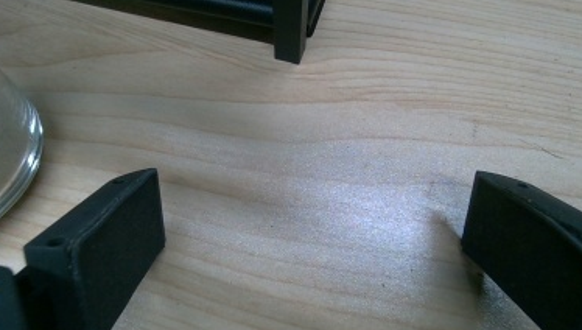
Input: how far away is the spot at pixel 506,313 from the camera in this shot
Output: 12.9cm
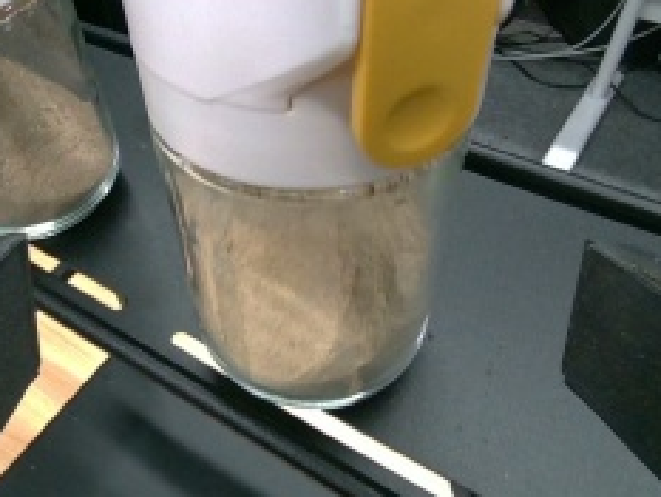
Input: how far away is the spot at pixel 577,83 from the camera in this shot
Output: 179.7cm
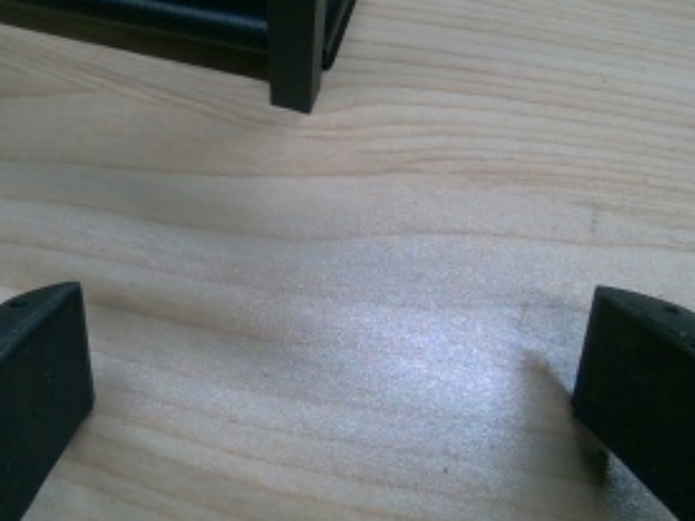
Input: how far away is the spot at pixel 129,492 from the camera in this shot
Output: 12.6cm
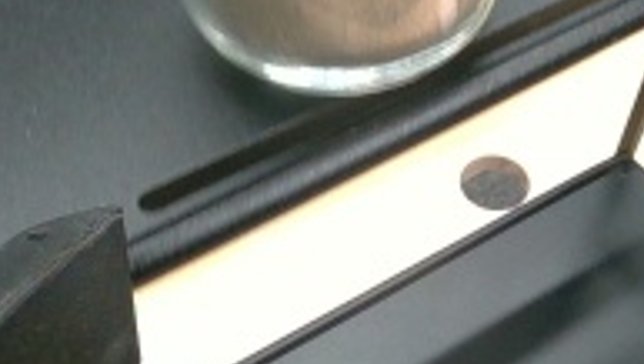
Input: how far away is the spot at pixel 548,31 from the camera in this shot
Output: 15.0cm
